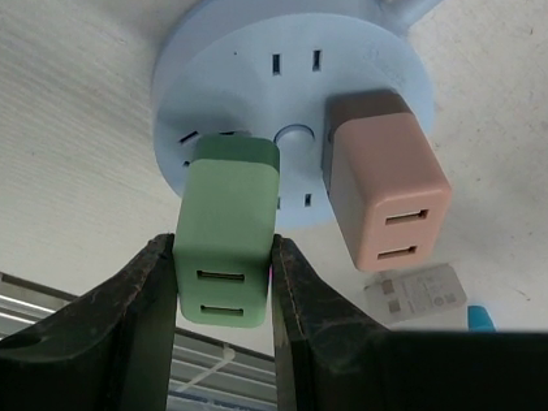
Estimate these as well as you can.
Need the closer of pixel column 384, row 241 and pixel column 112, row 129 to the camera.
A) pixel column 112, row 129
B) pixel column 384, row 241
B) pixel column 384, row 241
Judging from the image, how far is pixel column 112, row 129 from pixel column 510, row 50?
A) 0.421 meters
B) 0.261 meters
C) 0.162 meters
C) 0.162 meters
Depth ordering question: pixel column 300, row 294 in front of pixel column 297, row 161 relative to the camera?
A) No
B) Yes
B) Yes
